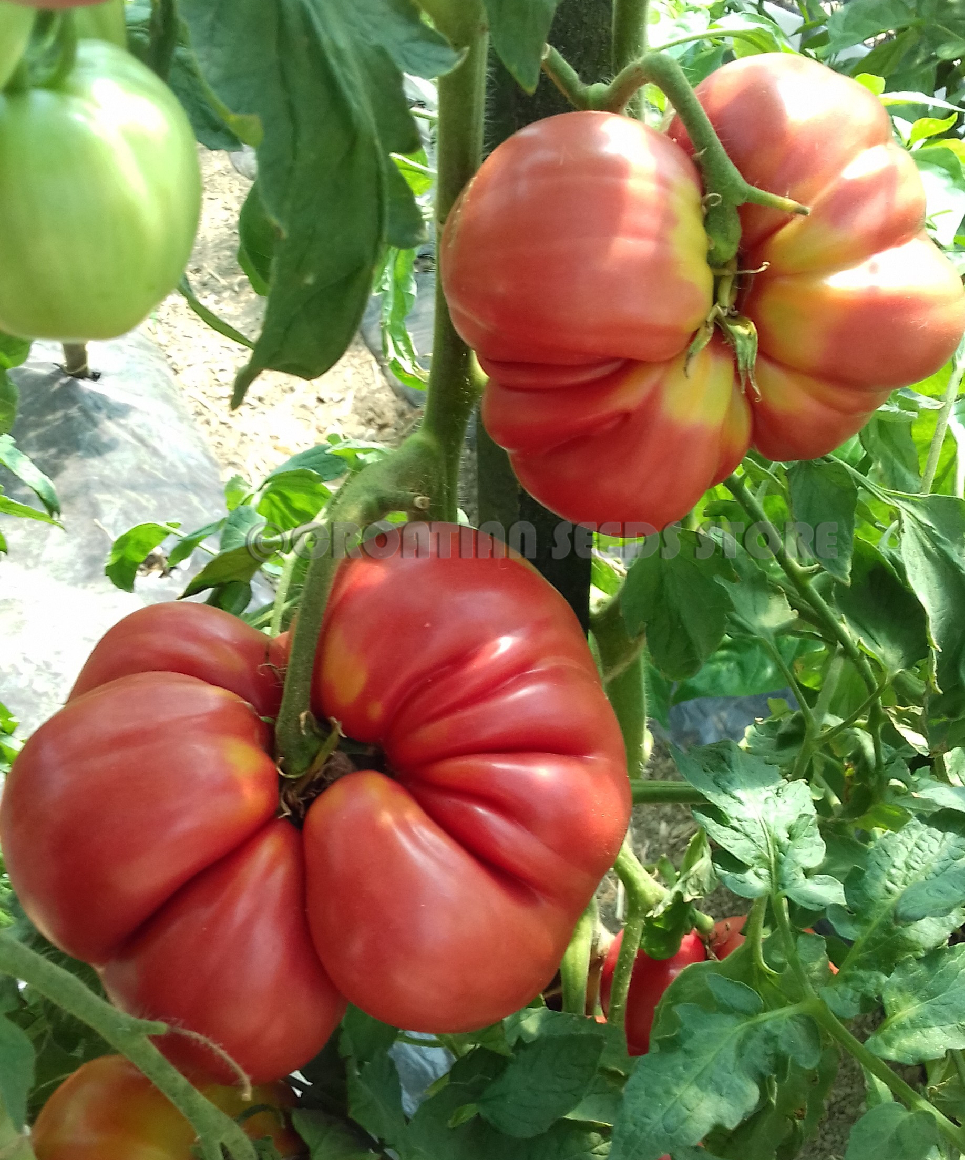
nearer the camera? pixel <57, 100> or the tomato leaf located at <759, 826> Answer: pixel <57, 100>
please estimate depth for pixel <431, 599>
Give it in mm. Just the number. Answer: 373
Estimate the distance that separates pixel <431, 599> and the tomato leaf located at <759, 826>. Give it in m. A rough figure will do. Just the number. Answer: 0.11
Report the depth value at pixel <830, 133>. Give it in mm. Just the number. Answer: 362
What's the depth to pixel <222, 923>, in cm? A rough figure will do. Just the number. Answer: 35
